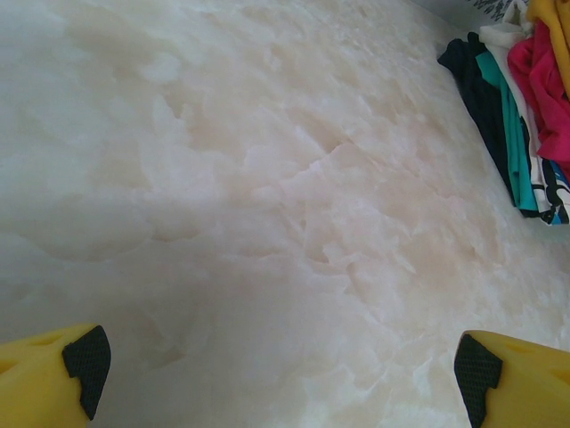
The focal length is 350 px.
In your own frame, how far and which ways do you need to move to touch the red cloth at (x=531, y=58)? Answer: right by 247mm; up by 62mm; forward by 311mm
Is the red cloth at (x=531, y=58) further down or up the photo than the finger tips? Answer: up
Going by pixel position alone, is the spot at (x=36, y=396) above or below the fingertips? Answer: below
